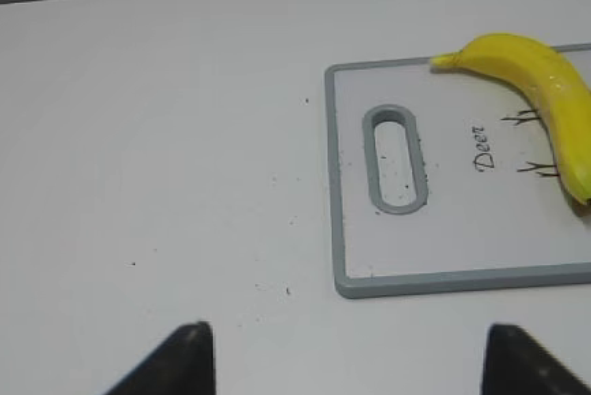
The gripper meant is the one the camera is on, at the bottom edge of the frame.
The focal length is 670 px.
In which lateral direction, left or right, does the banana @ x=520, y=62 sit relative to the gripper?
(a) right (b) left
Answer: a
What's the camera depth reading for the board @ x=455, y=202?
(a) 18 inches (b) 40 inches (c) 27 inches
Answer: a
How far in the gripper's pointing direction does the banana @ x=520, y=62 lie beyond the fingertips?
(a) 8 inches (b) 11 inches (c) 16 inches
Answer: c
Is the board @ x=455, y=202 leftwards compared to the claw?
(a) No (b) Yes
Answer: a
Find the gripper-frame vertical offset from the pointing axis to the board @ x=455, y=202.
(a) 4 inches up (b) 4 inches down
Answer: b
